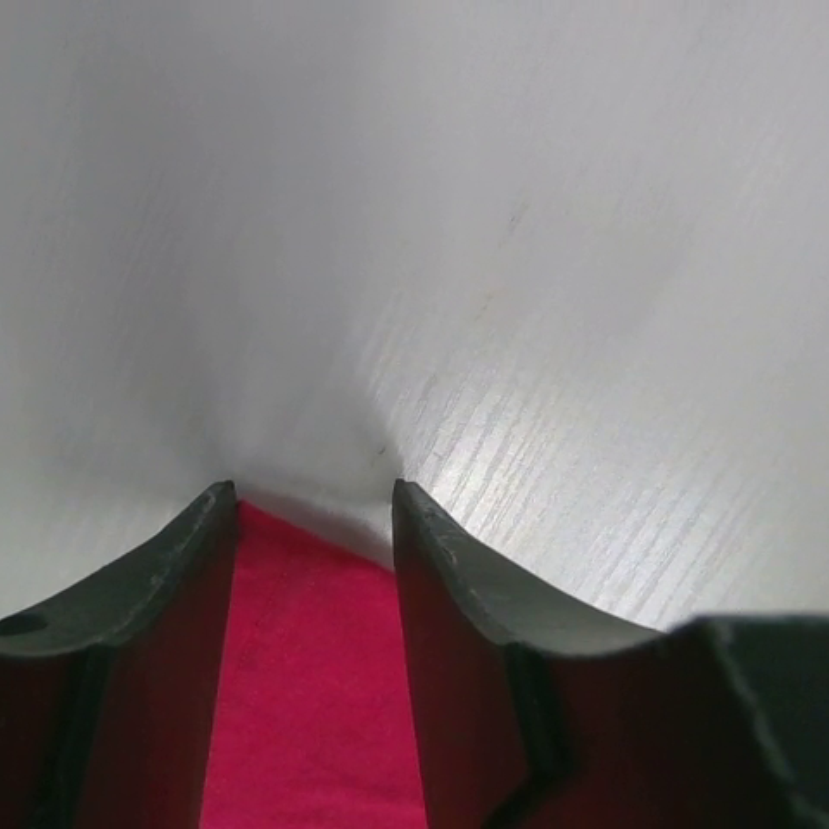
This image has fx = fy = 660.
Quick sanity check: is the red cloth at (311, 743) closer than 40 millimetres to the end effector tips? no
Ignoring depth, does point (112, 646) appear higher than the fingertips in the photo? no
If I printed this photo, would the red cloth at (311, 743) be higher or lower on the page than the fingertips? lower
